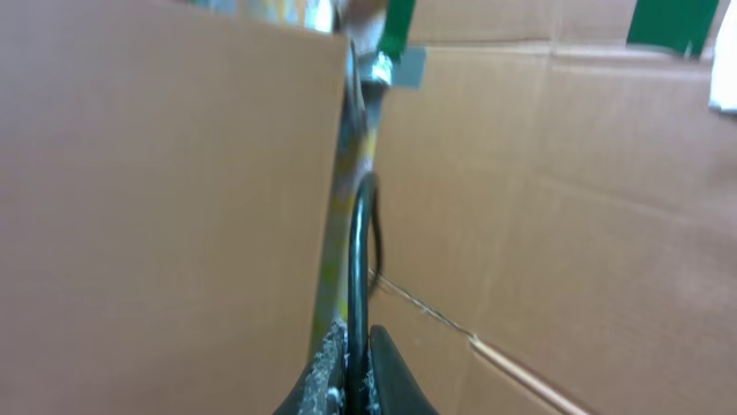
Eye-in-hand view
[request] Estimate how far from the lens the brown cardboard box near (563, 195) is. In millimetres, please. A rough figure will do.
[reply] 334 millimetres
